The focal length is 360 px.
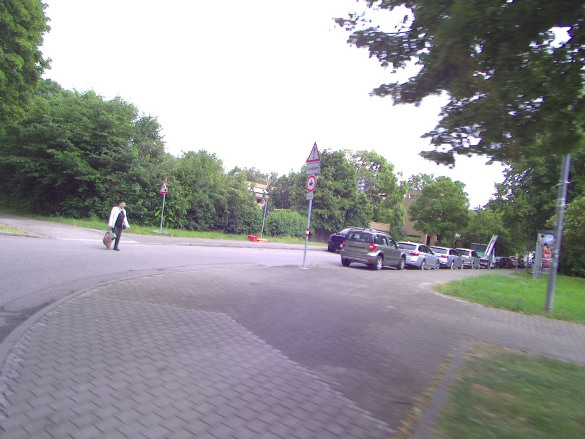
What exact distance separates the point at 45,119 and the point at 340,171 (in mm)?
26463

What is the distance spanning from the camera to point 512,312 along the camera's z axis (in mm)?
7722

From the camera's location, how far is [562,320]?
293 inches

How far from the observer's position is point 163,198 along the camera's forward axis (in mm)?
22160

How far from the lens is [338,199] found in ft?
122

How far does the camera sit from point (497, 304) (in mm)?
8193

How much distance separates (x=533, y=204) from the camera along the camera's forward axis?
37.3m

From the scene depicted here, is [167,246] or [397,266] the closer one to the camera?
[167,246]

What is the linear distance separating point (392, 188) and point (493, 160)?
64.4 meters

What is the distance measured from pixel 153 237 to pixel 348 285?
11763mm

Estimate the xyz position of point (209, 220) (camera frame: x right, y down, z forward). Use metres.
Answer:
(-5.83, 0.07, 25.11)

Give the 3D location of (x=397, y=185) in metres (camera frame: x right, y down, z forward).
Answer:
(19.14, -5.98, 66.56)

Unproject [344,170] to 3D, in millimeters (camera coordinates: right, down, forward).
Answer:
(5540, -5007, 38876)

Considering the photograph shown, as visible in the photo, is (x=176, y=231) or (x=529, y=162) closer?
(x=529, y=162)

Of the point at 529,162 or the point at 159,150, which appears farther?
the point at 159,150

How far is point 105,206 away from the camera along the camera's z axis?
21129 millimetres

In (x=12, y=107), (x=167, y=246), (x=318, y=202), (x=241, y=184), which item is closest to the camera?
(x=167, y=246)

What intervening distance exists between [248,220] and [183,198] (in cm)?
712

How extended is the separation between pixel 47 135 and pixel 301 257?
15.8 metres

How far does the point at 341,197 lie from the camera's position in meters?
38.4

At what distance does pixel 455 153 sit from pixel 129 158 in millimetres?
19607

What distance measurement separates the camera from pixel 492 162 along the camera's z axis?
650cm

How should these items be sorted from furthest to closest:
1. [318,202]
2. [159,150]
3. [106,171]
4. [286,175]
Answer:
[286,175]
[318,202]
[159,150]
[106,171]
